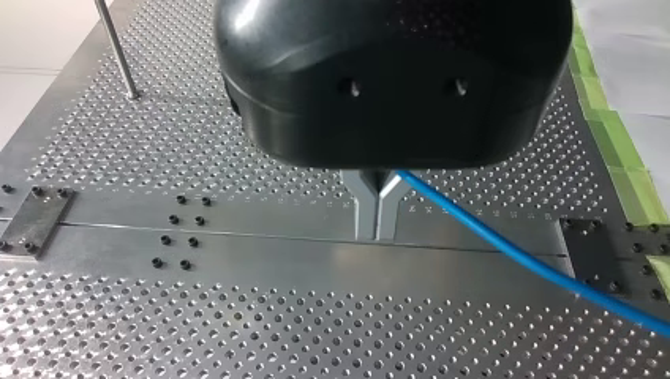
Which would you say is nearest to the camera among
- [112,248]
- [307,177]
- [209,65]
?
[112,248]

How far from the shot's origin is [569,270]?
52.2 centimetres

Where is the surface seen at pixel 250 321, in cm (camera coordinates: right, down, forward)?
(-8.9, 11.6, 47.5)

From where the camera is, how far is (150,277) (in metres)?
0.506

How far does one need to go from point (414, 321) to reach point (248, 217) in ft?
0.733

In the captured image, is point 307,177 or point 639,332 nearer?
point 639,332

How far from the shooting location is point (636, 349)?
1.522 feet

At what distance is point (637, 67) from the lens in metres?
0.789

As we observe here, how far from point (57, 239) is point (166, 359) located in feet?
0.669

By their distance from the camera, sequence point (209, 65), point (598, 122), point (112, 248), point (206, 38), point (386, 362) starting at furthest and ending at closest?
1. point (206, 38)
2. point (209, 65)
3. point (598, 122)
4. point (112, 248)
5. point (386, 362)

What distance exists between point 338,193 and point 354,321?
0.172 meters

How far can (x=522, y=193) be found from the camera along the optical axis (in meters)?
0.594

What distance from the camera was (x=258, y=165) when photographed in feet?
2.024

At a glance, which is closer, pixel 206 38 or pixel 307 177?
pixel 307 177

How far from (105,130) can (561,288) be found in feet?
1.975

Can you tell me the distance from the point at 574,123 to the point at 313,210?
0.398 metres

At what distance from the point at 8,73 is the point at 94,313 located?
154.9 centimetres

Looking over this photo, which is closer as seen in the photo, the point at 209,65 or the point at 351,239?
the point at 351,239

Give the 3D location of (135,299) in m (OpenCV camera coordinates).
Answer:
(-0.209, 0.097, 0.491)

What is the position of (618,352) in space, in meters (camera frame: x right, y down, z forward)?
(0.267, 0.142, 0.461)

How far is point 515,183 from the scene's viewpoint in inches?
23.74

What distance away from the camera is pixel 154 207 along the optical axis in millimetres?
567

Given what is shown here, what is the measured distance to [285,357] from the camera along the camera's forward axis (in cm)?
45.2
